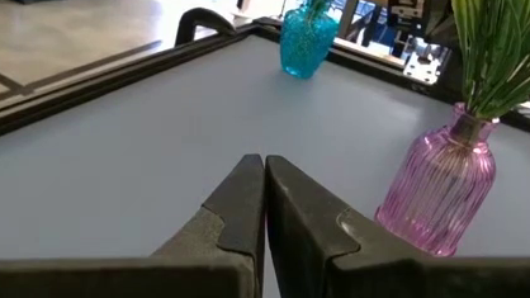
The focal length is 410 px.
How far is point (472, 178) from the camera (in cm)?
27.7
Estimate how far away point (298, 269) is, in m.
0.073
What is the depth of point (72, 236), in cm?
28.2
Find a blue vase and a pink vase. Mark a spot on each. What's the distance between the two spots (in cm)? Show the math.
Blue vase: pixel (310, 39), depth ~ 61.5 cm
Pink vase: pixel (438, 194), depth ~ 28.1 cm
Offset in the image plane ~ 16.0 cm
Depth offset = 61.5 - 28.1 = 33.4 cm
Straight-line distance = sqrt(offset in the image plane**2 + depth offset**2) = sqrt(16.0**2 + 33.4**2) = 37.0 cm
